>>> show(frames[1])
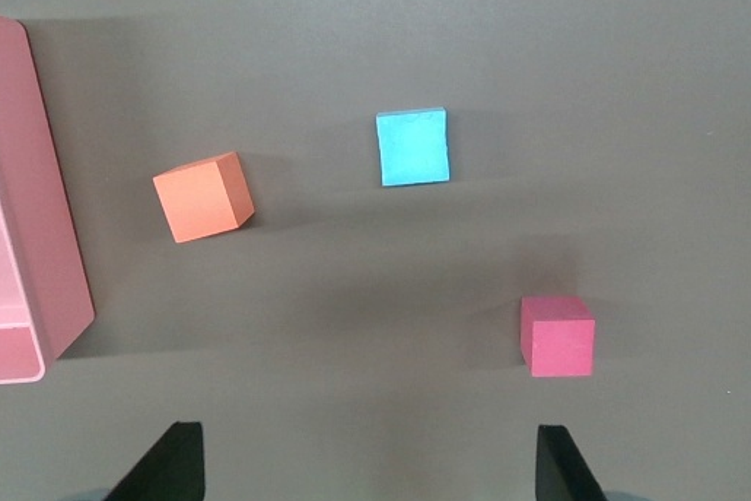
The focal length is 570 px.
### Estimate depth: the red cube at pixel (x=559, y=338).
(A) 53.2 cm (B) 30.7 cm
A

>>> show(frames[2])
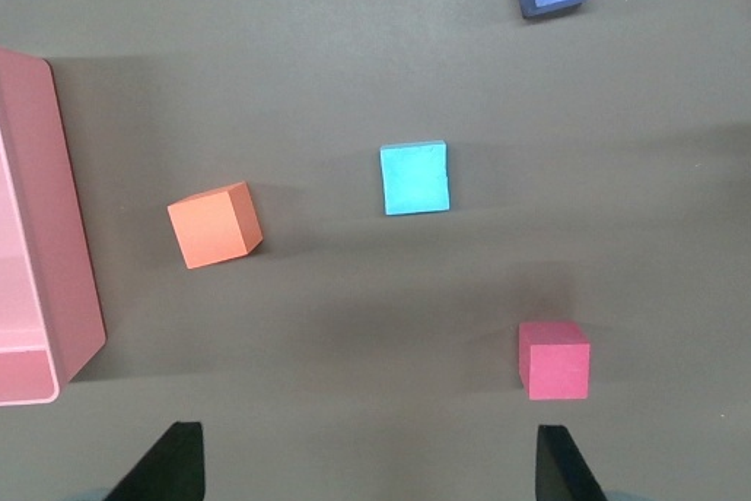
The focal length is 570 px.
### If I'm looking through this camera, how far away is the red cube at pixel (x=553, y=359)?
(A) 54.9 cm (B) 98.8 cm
A

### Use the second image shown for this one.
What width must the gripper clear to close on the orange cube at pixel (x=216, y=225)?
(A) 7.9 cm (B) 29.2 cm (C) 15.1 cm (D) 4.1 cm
A

